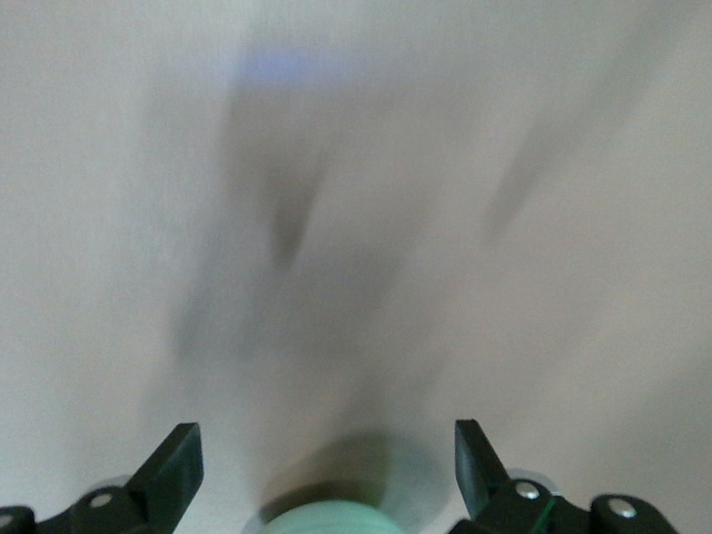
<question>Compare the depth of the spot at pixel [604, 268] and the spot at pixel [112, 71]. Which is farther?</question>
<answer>the spot at pixel [604, 268]</answer>
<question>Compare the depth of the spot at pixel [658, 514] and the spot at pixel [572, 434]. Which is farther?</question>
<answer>the spot at pixel [572, 434]</answer>
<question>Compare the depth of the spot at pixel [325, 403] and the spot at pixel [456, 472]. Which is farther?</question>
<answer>the spot at pixel [325, 403]</answer>
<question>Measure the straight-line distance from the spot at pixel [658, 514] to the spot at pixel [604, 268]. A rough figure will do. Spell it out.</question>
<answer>fifteen centimetres</answer>
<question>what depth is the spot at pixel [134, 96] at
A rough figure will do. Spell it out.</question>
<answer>sixteen centimetres</answer>
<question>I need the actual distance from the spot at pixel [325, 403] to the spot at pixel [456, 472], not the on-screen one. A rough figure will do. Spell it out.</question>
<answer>eleven centimetres</answer>
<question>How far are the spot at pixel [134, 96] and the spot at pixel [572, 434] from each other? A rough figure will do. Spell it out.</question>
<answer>thirty-one centimetres</answer>
